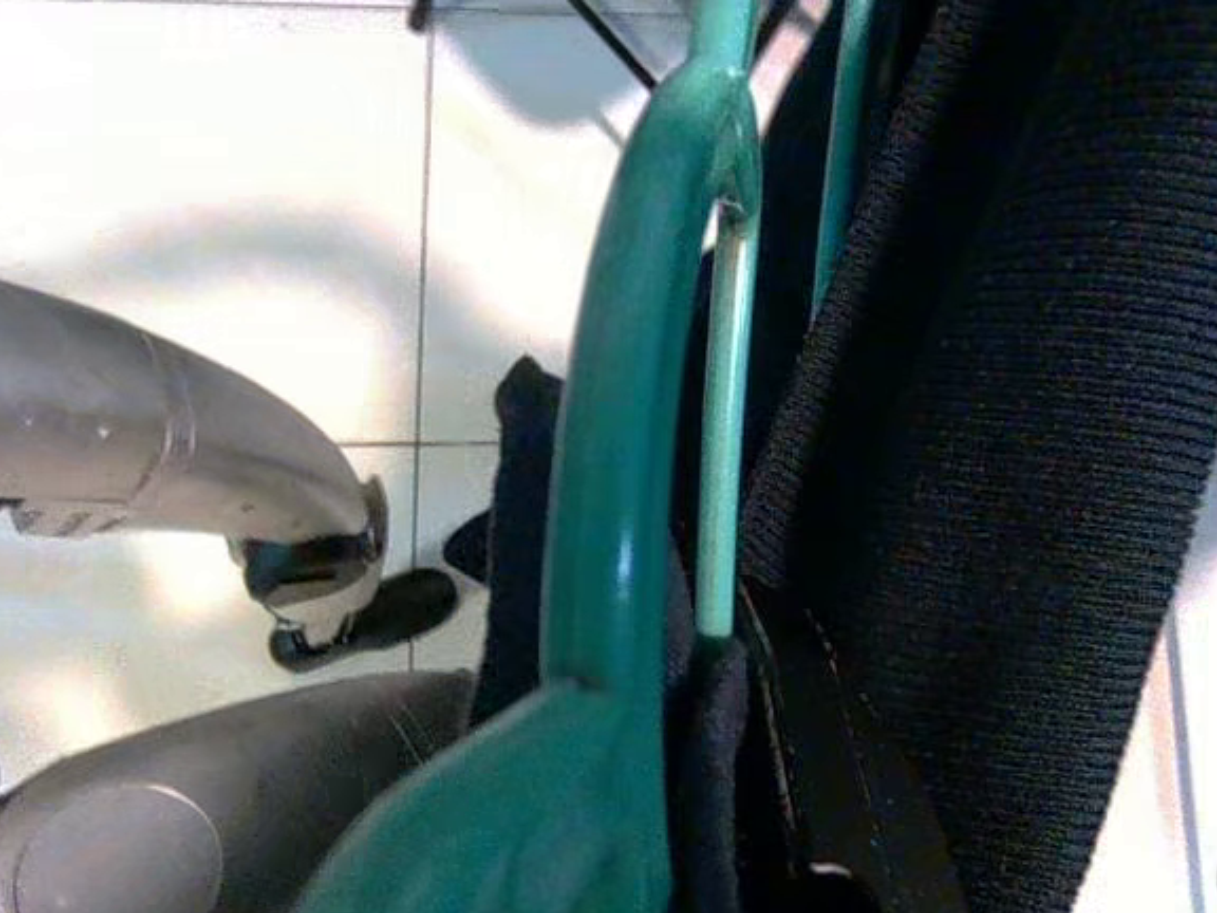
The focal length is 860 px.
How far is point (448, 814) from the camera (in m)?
0.054
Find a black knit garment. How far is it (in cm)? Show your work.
Position in the image: (983, 466)
Opposite edges: (787, 392), (1189, 515)
Size in pixels = √((1189 − 787)² + (515 − 392)²) = 420 px
True size ≈ 4.4 cm
Distance from the camera = focal length × true size ÷ size in pixels = 860 × 4.4 ÷ 420 = 9.0 cm
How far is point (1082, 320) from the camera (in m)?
0.085
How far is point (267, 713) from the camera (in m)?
0.317
